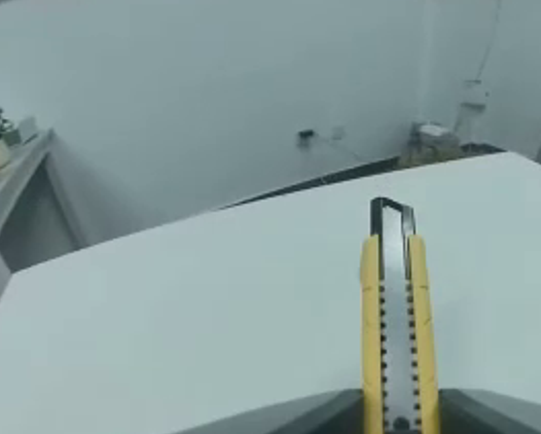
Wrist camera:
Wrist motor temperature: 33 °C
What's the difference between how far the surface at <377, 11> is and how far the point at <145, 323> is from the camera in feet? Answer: 4.2 feet
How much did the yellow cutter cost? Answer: I can't tell from the photo.
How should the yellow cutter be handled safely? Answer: Hold it by its yellow body, keep clear of the blade end, and keep the blade retracted when it isn't in use.
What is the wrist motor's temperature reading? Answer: The wrist motor temperature reads 33 °C.
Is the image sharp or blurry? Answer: The image is somewhat blurry and low in detail, especially in the background.
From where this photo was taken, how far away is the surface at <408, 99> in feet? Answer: 6.2 feet
